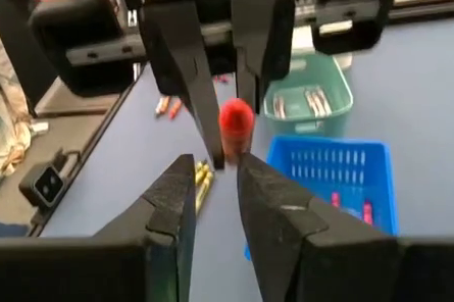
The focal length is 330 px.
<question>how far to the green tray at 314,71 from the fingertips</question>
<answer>17.4 inches.</answer>
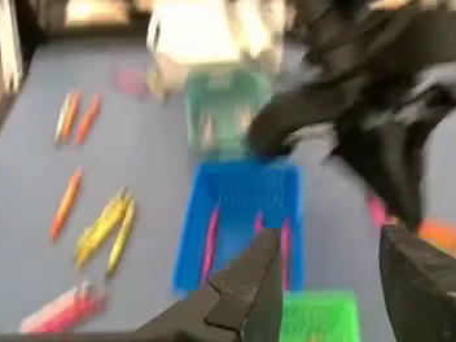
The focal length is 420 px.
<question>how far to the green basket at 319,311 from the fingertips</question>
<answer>10.4 inches.</answer>
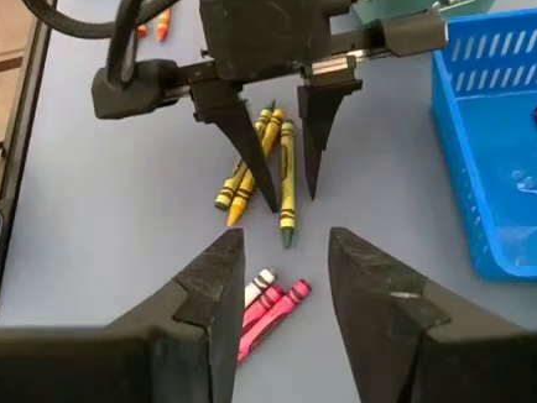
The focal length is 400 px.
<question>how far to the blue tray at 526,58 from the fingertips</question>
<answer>9.0 inches.</answer>
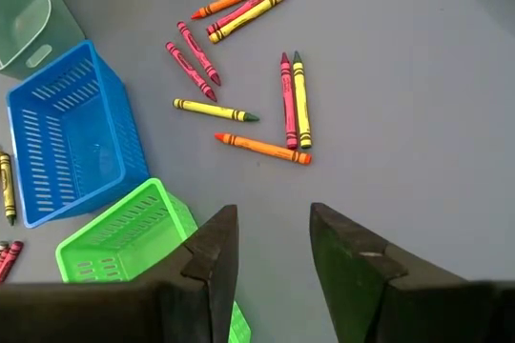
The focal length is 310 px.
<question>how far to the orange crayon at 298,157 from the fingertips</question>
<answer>6.1 inches.</answer>
